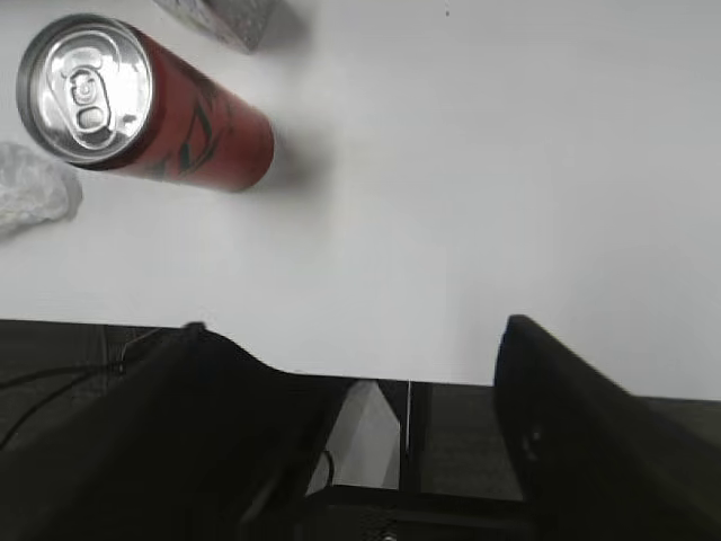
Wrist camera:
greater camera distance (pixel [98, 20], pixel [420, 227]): Pixel [420, 227].
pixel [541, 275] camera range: 0.298 meters.
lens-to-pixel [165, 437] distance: 0.092 meters.
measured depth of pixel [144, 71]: 0.195 meters.
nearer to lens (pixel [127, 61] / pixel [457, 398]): Pixel [127, 61].
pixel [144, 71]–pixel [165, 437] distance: 0.145 meters.
